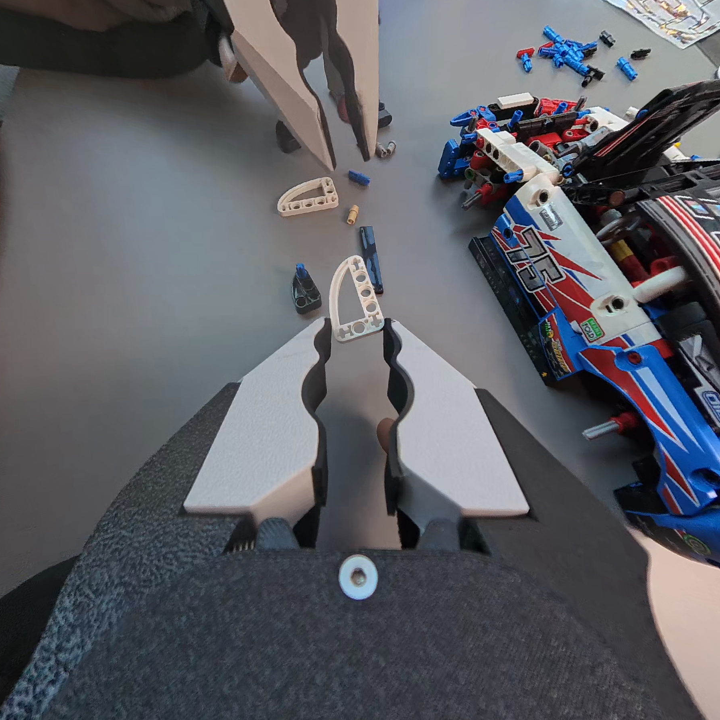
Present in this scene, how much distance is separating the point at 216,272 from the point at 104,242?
0.239 ft

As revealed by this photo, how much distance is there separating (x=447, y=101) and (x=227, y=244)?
20.8 cm

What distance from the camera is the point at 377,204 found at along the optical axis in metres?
0.212

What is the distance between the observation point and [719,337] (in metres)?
0.117

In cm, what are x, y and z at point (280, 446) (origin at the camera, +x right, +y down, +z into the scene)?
(-1.8, 2.0, 7.6)

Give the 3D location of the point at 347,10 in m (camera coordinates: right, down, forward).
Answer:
(-0.006, -0.153, 0.137)

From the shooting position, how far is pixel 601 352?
0.462 feet

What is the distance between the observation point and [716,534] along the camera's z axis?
11.5cm

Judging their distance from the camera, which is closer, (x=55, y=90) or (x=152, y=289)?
(x=152, y=289)

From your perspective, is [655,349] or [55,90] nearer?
[655,349]

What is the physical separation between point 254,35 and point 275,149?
9.5 centimetres

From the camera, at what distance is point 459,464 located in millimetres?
72

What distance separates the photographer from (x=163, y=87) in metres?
0.242

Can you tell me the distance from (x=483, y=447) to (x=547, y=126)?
22.4 centimetres

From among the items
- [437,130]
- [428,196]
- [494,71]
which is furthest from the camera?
[494,71]

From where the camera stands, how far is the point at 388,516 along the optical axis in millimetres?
150

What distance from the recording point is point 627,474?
0.525 feet

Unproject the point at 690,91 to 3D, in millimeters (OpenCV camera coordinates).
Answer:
(123, -101, 118)

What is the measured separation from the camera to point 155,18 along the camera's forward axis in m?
0.236

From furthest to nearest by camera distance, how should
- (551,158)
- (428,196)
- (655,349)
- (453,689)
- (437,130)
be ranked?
(437,130) > (428,196) > (551,158) > (655,349) > (453,689)

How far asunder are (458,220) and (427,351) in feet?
0.460

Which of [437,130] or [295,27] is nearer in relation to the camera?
[295,27]

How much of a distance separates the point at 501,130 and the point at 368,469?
0.738 ft
